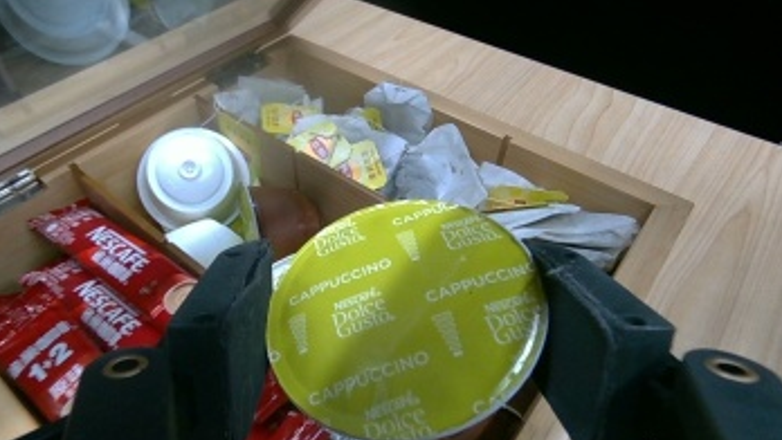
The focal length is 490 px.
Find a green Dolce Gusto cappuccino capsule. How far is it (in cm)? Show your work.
Location: (407, 322)
Edge pixels: (268, 321), (547, 321)
Size in the image = 547 - 268 = 279 px
Actual size ≈ 4.6 cm
Depth = focal length · actual size / size in the image = 490 · 4.6 / 279 = 8.1 cm
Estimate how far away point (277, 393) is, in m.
0.138
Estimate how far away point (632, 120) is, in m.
0.359
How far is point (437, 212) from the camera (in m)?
0.092
